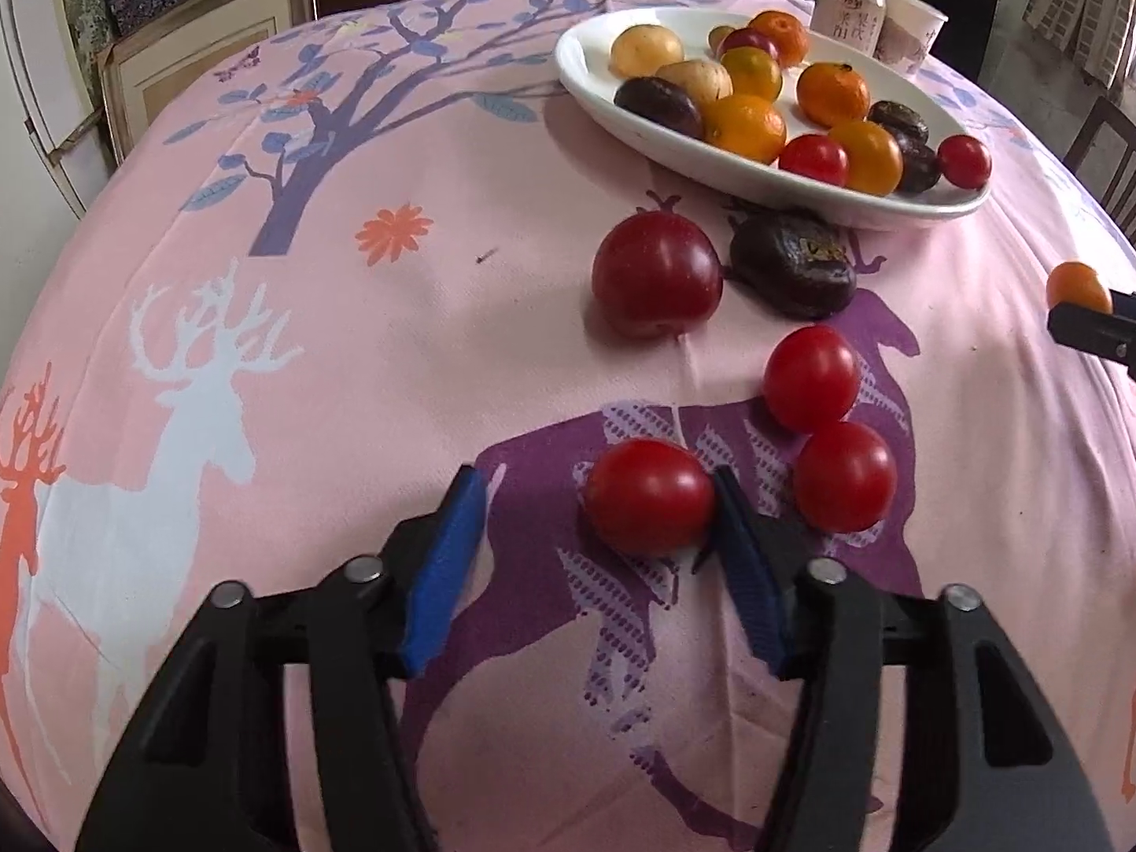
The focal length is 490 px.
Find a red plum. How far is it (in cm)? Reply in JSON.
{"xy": [657, 276], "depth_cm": 12.5}
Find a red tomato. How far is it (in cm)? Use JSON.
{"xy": [649, 497], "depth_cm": 10.0}
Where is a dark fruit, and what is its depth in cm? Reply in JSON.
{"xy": [794, 264], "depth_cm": 14.7}
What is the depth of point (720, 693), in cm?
9.5
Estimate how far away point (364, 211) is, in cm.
18.5
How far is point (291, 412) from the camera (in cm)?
13.2
